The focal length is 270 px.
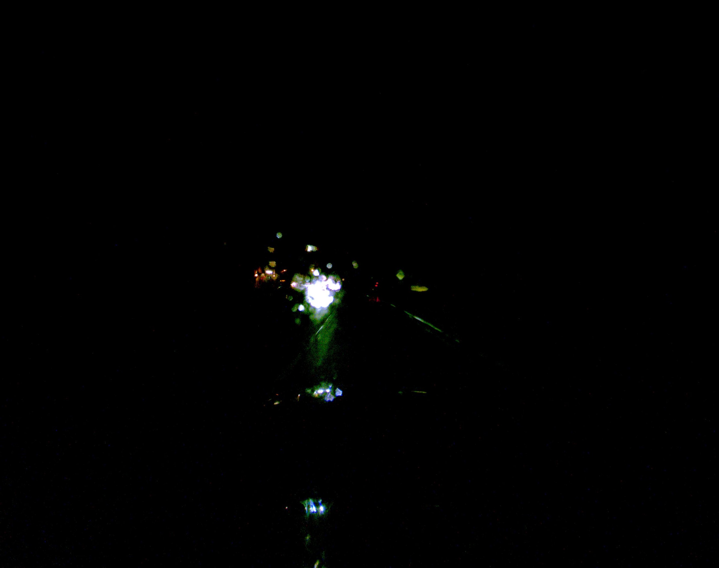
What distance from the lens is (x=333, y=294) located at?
7704 centimetres

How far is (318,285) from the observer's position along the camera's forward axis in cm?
6046

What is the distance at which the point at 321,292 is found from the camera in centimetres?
6027

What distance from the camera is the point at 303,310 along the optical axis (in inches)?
660

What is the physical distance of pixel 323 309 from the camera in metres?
17.4

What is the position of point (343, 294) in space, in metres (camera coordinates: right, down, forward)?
(-5.97, 3.47, 77.39)

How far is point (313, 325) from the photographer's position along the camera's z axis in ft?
33.6

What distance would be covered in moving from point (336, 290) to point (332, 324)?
67.0 meters

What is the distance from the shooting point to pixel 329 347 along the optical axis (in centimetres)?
696

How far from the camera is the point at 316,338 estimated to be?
7737 millimetres

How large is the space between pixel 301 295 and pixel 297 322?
22.0 meters

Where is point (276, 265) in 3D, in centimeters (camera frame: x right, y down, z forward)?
(-2247, -418, 6905)

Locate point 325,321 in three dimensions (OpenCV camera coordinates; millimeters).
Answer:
(-1659, 1617, 11385)

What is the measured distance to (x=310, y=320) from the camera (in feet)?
37.4
